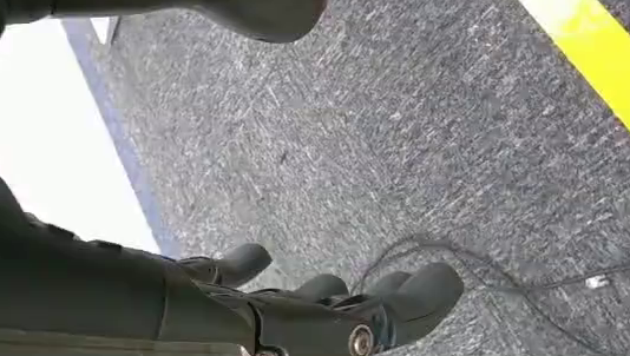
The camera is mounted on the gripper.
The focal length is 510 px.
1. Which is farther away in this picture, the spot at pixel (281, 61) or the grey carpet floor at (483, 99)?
spot at pixel (281, 61)
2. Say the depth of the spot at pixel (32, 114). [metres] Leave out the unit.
1.856
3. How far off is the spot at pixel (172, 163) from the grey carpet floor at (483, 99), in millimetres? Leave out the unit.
969
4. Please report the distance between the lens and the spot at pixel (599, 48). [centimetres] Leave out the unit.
58.3
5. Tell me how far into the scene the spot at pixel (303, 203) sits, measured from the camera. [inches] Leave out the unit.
41.5
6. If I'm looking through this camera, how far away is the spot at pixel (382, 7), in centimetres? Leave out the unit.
80.1
